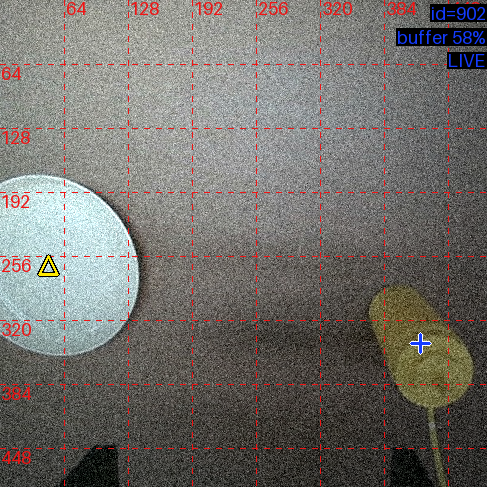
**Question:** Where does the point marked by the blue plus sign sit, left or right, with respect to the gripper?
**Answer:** right

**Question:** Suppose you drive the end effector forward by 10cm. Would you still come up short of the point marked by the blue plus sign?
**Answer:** yes

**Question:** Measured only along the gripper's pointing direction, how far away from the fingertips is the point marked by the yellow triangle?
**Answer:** 36.6cm

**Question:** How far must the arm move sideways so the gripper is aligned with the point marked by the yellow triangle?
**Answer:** 25.5cm left

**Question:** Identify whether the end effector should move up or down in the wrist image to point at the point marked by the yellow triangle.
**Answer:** up

